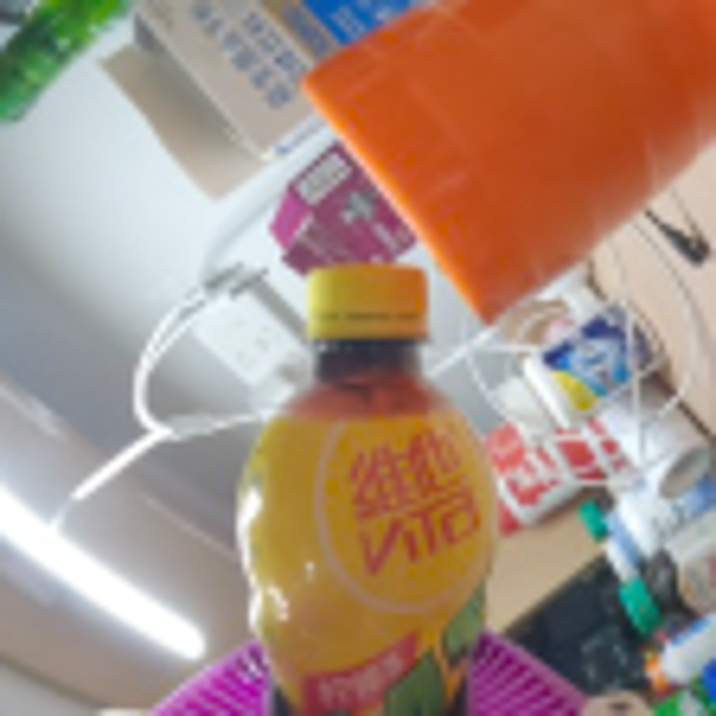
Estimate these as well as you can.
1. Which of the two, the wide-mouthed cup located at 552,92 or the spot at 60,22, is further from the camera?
the spot at 60,22
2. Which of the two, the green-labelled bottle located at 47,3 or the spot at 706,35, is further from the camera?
the green-labelled bottle located at 47,3
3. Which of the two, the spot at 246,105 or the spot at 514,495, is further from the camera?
the spot at 514,495
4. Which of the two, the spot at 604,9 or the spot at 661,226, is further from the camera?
the spot at 661,226
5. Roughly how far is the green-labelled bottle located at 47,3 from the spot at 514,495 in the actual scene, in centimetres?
about 53.9 centimetres
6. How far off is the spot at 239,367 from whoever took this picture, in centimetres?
about 62.5 centimetres
